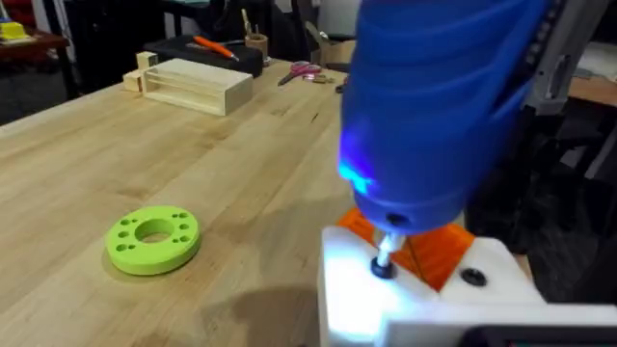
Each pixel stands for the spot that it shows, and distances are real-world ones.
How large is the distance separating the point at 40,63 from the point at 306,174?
3763mm

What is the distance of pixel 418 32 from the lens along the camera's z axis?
8.9 centimetres

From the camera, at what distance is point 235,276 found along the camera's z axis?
0.347 m

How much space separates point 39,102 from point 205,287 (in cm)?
295.4

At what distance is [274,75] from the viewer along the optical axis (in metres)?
0.894

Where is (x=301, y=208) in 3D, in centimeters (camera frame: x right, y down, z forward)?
(-0.6, 4.0, 44.7)

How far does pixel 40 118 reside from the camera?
58.2 centimetres

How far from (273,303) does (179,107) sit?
1.558 feet

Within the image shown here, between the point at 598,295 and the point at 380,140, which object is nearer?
the point at 380,140

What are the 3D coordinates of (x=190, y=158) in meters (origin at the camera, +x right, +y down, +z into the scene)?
(-0.171, -0.028, 0.521)

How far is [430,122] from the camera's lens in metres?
0.098

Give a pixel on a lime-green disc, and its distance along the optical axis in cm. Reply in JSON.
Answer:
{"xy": [152, 239], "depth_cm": 37.1}

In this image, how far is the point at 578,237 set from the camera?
5.484ft

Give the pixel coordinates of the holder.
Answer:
(405, 299)

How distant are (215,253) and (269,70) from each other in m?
0.658

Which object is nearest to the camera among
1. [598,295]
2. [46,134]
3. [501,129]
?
[501,129]

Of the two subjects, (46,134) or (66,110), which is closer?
(46,134)

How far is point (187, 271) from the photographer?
346 millimetres

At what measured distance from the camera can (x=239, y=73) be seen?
712 millimetres
